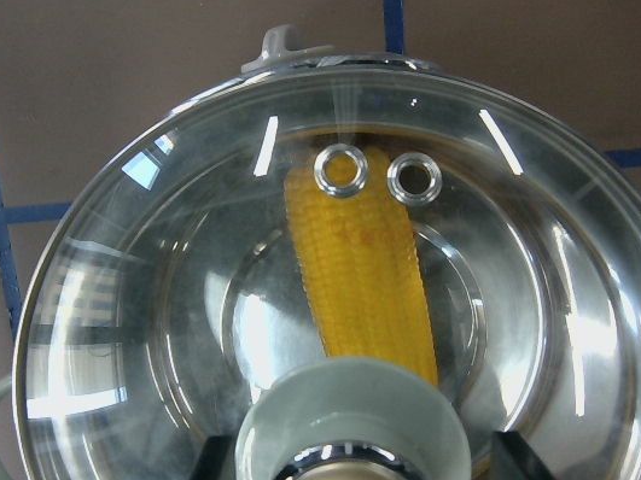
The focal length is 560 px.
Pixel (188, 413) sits 10.4 in from the camera.
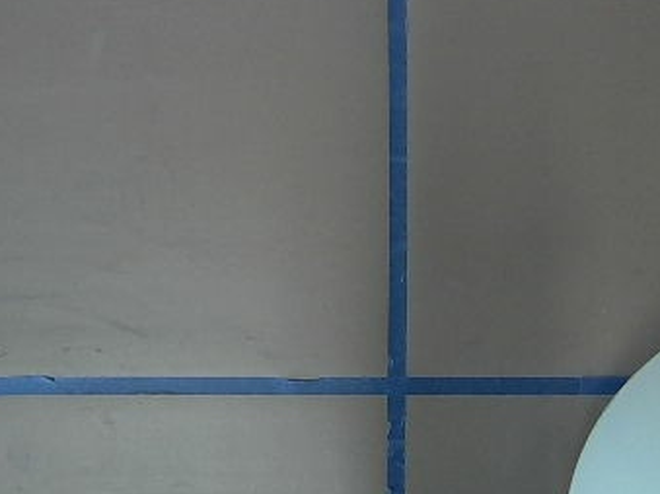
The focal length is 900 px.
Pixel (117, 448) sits 19.1 in from the camera.
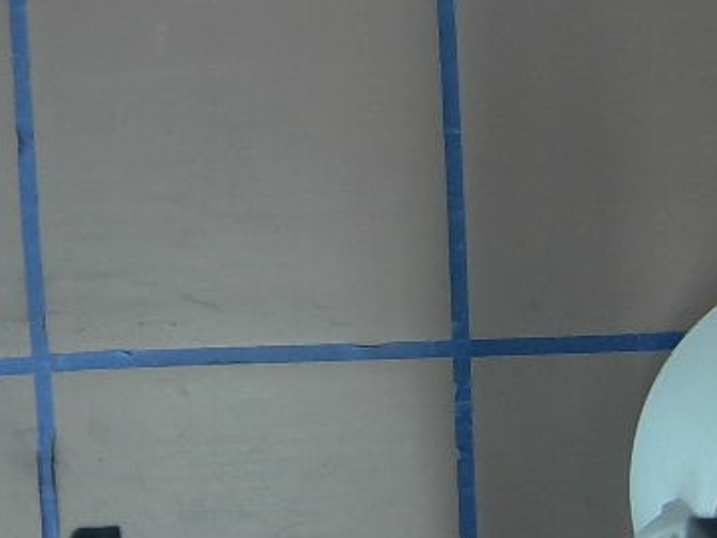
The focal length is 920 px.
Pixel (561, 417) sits 20.4 in from the camera.
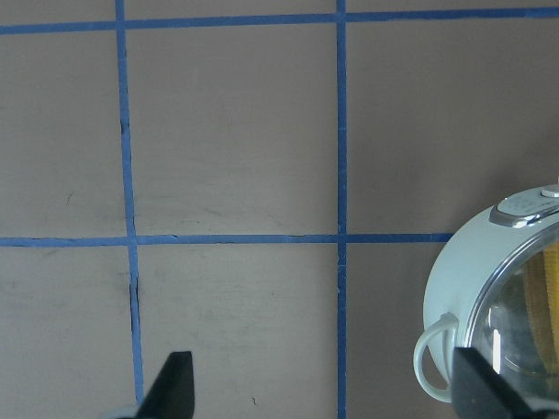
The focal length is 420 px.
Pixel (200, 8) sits 18.0 in from the camera.
